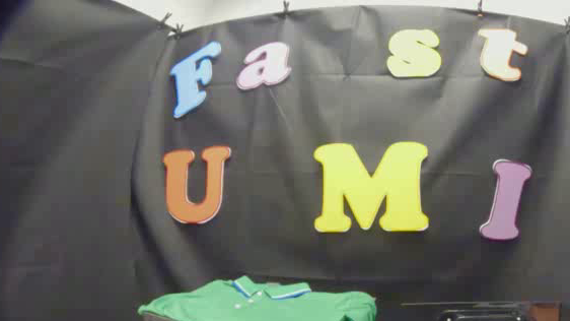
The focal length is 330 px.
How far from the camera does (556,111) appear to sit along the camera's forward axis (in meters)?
0.830

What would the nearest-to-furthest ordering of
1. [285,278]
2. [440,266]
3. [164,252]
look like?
1. [440,266]
2. [285,278]
3. [164,252]

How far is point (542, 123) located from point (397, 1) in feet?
2.658

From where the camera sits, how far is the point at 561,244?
0.705m

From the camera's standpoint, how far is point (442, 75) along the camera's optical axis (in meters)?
1.008

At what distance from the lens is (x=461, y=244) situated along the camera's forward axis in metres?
0.855

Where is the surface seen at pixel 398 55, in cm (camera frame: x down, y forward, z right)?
(-44.3, 107.5, 35.8)

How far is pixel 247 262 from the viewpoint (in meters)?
1.101

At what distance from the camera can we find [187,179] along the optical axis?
4.118ft

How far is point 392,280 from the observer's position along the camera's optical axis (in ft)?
3.001

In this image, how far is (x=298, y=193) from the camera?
1.055 metres

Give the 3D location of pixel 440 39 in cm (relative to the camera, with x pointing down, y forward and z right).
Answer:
(-54.5, 104.8, 50.8)

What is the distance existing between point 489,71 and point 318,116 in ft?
2.025

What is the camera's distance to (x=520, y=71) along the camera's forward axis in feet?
3.004

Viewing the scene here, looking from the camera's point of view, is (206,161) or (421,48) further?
(206,161)

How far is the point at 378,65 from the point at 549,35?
0.716 meters

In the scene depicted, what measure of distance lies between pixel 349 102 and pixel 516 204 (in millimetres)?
676

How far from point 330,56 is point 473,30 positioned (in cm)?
54.8

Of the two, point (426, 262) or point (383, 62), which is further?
point (383, 62)

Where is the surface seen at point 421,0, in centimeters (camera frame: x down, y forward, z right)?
(-78.7, 112.6, 44.9)

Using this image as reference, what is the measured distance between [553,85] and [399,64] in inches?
22.27

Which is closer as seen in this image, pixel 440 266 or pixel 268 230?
pixel 440 266

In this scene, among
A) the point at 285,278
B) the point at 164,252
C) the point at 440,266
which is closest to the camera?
the point at 440,266
